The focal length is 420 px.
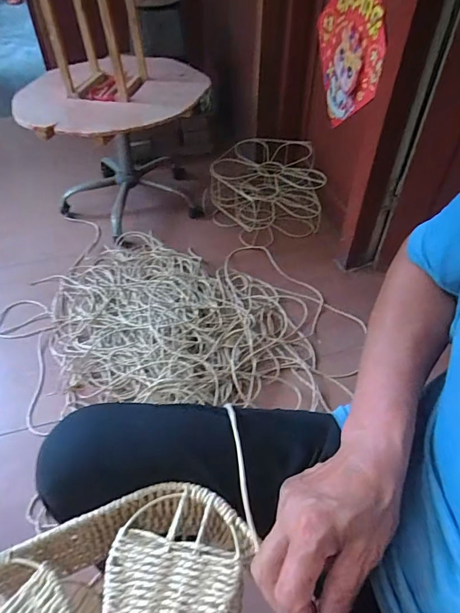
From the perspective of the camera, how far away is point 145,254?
1.271m

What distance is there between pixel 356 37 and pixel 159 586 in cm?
127.2

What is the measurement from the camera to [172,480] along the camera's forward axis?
1.297 feet

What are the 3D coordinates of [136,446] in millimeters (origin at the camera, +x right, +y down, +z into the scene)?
(-92, 138, 409)

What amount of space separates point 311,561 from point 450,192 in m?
1.065

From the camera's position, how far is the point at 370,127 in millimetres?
1100

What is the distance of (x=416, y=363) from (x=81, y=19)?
1.181 metres

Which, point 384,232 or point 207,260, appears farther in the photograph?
point 207,260

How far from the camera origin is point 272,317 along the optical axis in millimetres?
1119

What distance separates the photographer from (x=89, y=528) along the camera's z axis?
0.389 meters

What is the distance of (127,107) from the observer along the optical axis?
108.3 cm

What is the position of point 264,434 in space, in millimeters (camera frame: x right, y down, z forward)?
(36, 134, 435)

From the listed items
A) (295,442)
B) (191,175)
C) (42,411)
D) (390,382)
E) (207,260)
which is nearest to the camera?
(390,382)

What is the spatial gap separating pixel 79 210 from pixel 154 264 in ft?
1.410

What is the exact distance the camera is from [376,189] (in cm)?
112.5

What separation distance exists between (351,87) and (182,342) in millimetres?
852

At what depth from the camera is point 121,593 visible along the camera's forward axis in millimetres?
337

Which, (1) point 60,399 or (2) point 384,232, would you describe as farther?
(2) point 384,232

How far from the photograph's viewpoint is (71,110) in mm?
1110

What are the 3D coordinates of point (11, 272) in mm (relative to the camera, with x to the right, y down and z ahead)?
(-662, -104, 1258)

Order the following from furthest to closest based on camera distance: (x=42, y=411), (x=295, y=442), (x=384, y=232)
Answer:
1. (x=384, y=232)
2. (x=42, y=411)
3. (x=295, y=442)

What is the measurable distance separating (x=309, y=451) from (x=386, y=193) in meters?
0.904

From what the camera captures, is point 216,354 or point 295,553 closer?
point 295,553
